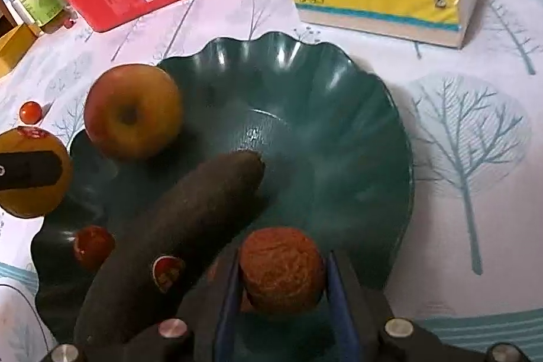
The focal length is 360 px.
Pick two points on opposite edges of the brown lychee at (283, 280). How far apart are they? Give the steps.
True span ≈ 2.9 cm
Edges: (276, 227), (289, 315)
Apparent span = √((289 − 276)² + (315 − 227)²) = 89 px
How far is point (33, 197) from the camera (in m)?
0.162
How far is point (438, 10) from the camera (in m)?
0.201
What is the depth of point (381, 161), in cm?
16.6
